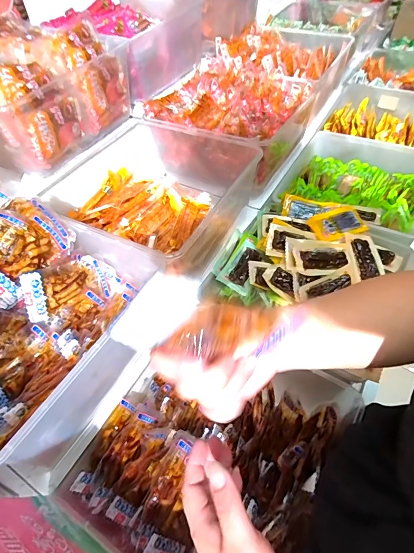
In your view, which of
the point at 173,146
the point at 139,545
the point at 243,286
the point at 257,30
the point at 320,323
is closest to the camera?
the point at 320,323

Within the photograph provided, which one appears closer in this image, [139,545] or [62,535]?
[62,535]

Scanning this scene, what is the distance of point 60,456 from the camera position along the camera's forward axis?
0.412 meters

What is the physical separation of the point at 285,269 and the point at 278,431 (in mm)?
253

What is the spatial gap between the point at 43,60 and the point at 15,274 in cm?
36.9

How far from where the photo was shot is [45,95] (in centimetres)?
52.1

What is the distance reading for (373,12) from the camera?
1148 millimetres

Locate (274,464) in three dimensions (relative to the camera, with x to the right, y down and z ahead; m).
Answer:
(0.091, 0.254, 0.450)

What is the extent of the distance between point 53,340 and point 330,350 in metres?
0.369

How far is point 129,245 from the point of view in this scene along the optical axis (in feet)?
1.541

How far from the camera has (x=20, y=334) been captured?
458 mm

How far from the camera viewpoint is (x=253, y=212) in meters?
0.706

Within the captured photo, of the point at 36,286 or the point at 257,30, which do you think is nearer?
the point at 36,286

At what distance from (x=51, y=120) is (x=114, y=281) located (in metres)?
0.277

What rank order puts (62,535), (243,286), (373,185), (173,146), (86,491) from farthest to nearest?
(373,185)
(173,146)
(243,286)
(86,491)
(62,535)

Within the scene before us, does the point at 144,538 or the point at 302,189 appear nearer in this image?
the point at 144,538

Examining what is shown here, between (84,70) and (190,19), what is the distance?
34.4 centimetres

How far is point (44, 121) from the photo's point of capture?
1.724 ft

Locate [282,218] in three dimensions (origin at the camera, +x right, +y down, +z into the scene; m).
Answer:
(0.144, -0.110, 0.635)

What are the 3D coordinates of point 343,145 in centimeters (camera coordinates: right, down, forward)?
(34.8, -33.3, 85.0)

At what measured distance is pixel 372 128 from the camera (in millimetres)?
835

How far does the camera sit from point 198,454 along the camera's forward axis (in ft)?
0.948

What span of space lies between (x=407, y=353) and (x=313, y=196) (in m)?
0.548
